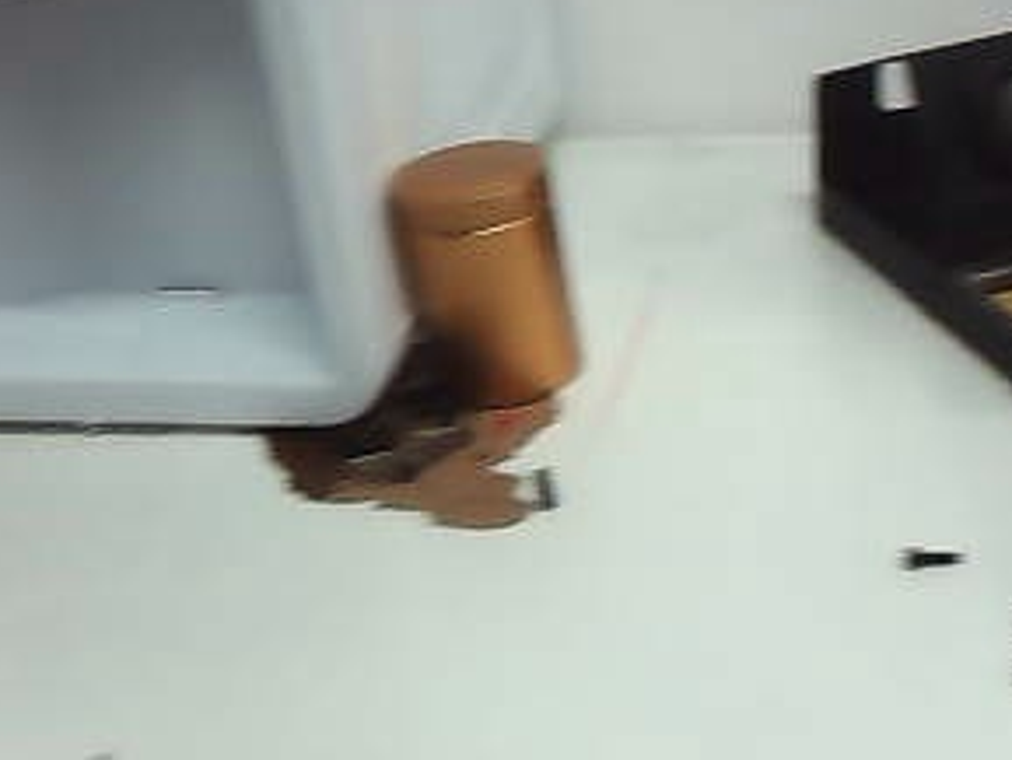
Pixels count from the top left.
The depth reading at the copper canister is 45.2 centimeters.
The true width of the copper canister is 4.4 centimeters.
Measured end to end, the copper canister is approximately 7.7 centimeters.
